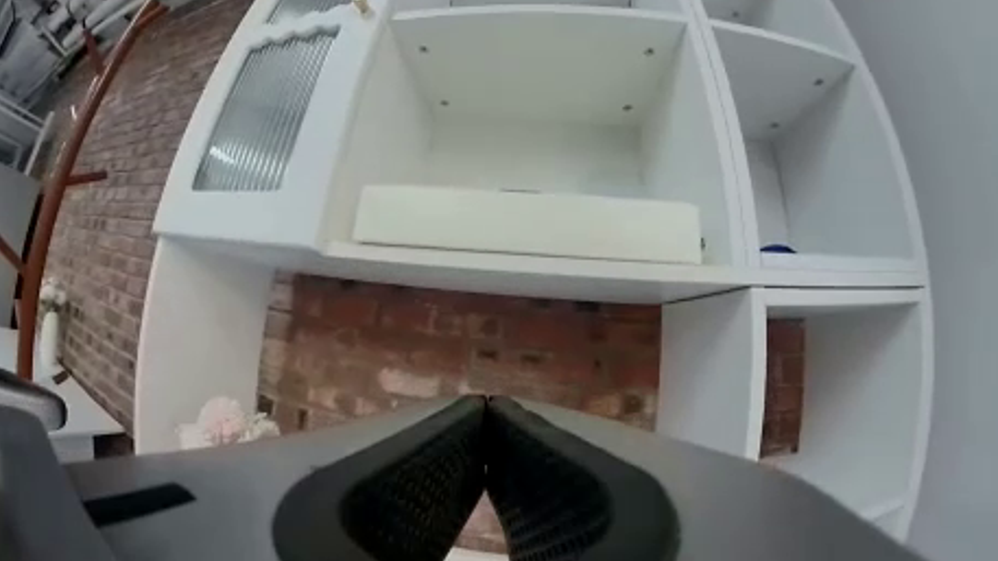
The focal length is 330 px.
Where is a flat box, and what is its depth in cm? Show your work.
Position in the image: (529, 225)
Opposite edges: (526, 257), (530, 192)
Size in the image = √((530 - 526)² + (257 - 192)²) = 65 px
Real size ≈ 5.7 cm
Depth = focal length · real size / size in the image = 330 · 5.7 / 65 = 28.9 cm
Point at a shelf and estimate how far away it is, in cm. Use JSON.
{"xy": [505, 271], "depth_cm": 28.3}
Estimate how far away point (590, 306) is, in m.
0.552
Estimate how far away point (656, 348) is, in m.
0.521
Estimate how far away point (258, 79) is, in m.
0.378
